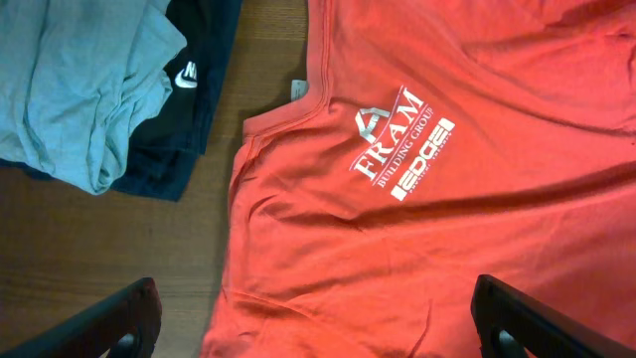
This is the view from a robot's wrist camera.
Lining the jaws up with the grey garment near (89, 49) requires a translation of 0.17 m left and 0.05 m up.
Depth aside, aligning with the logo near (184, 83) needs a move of 0.12 m left and 0.02 m up.
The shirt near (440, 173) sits 0.27 m from the gripper's fingertips.
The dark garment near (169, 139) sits 0.25 m from the gripper's fingertips.
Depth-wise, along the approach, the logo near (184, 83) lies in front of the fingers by 0.22 m.
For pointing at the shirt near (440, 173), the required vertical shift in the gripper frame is down.
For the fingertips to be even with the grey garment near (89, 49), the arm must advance 0.19 m.
